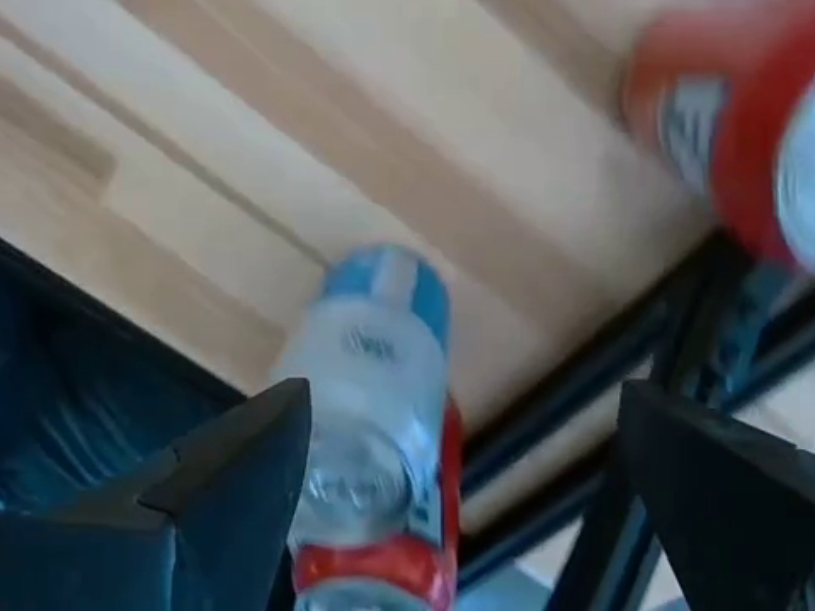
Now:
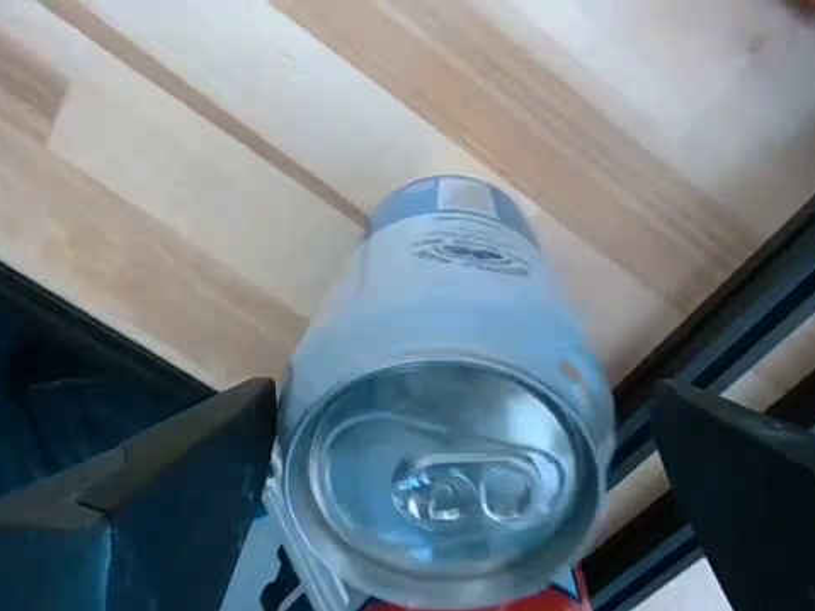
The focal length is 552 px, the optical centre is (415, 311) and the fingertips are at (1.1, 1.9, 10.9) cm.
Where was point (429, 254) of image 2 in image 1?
[348, 343]
